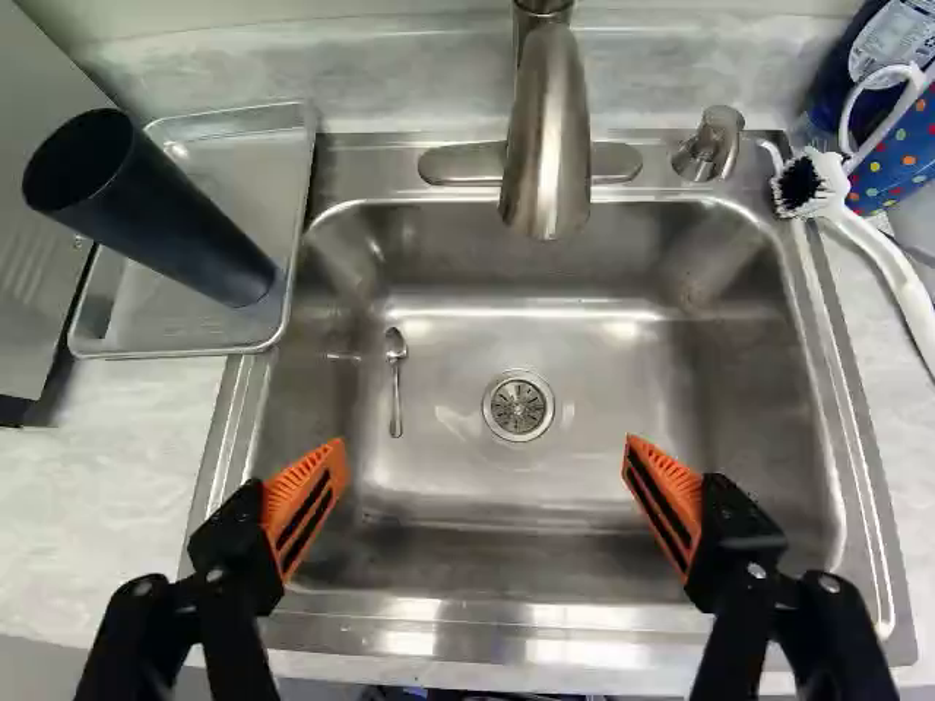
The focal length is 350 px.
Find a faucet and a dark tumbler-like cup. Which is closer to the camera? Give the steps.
Faucet: pixel (550, 145), depth: about 17.9 cm
Dark tumbler-like cup: pixel (184, 225), depth: about 26.9 cm
Comparison: 17.9 < 26.9
Closer to the camera: faucet
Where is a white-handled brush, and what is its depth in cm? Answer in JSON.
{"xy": [877, 256], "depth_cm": 35.0}
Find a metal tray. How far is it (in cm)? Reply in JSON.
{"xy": [108, 342], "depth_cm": 36.7}
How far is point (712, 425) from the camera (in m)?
0.47
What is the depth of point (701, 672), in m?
0.08
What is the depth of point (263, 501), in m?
0.13
